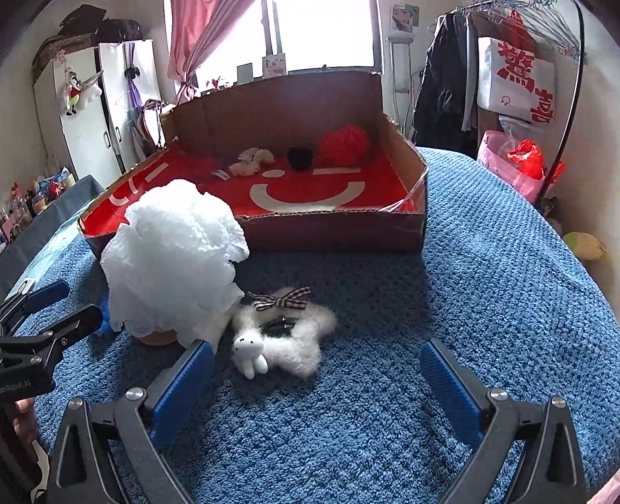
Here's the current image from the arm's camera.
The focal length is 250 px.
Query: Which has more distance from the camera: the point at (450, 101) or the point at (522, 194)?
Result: The point at (450, 101).
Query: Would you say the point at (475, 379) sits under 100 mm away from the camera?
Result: Yes.
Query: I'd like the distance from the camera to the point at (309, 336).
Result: 126 mm.
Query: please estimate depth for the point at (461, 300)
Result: 142 mm.
